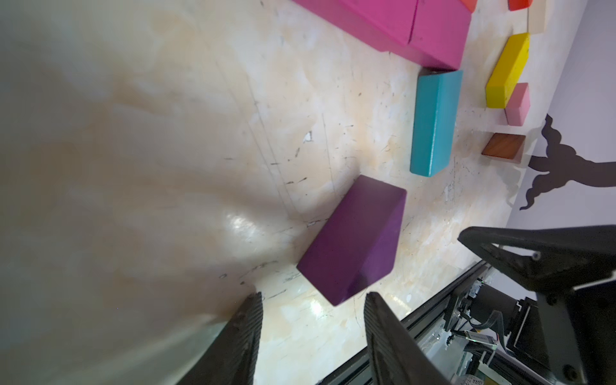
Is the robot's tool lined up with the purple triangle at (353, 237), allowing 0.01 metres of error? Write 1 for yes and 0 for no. 0
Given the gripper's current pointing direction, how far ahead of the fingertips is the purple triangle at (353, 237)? about 1.7 centimetres
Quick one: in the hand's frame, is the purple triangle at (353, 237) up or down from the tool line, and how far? up by 2.2 centimetres
